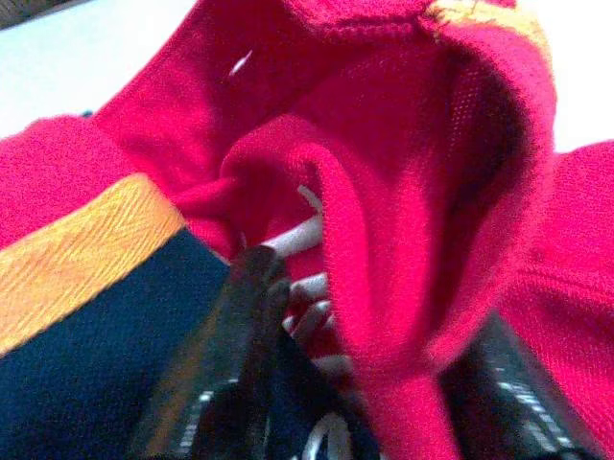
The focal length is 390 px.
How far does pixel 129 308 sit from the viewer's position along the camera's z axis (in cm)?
8.9

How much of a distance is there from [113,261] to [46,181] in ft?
0.082

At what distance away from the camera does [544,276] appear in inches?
3.44

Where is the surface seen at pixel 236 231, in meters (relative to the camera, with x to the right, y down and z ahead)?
(-0.024, 0.001, 0.128)

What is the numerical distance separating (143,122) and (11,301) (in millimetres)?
68

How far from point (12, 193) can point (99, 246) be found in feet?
0.077

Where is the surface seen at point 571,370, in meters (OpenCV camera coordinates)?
(0.055, 0.030, 0.081)

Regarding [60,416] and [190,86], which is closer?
[60,416]

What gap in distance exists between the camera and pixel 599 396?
0.266 ft

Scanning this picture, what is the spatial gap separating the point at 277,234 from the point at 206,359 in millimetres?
58

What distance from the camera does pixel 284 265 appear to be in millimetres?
81

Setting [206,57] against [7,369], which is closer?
[7,369]

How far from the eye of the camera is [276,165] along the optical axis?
0.337ft

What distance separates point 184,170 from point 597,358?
0.413ft

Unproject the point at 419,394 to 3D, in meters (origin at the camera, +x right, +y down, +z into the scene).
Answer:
(0.018, 0.026, 0.062)

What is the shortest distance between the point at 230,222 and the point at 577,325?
0.320 feet

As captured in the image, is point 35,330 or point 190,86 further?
point 190,86

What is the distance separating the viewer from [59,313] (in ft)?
0.274

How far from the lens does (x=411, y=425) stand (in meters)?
0.061

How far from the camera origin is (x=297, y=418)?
0.304 ft

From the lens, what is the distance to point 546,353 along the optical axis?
8.4 cm
